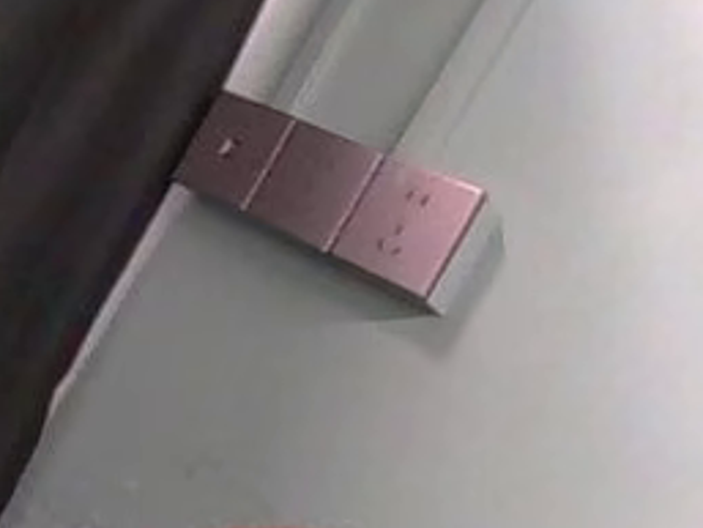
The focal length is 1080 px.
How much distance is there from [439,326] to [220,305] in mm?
188

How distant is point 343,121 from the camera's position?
865 mm

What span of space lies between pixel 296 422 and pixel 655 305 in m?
0.262

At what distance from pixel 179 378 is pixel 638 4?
1.432ft

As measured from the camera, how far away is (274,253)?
85.5 cm

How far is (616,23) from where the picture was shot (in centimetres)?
78.7

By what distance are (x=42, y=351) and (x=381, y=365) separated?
28.7cm

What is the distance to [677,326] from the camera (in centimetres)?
70.6

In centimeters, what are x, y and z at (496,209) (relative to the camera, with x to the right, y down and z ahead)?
(9.9, -3.8, 78.3)

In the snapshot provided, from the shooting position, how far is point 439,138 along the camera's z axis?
823mm

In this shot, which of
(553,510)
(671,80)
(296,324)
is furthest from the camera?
(296,324)

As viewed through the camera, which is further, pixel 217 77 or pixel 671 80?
pixel 217 77

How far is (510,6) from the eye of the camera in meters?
0.829

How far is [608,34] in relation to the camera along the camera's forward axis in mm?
788

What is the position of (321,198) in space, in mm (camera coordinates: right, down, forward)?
(-24, -48, 806)

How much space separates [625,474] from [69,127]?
1.568 feet

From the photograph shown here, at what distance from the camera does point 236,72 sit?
2.934 ft

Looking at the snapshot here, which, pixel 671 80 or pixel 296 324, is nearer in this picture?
pixel 671 80

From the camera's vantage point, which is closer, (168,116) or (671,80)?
(671,80)

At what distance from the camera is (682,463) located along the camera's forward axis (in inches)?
26.75

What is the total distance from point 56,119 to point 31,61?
0.050m

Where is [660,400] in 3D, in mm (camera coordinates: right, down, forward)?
(188, 85, 697)

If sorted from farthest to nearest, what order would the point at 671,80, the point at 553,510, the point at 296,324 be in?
the point at 296,324, the point at 671,80, the point at 553,510
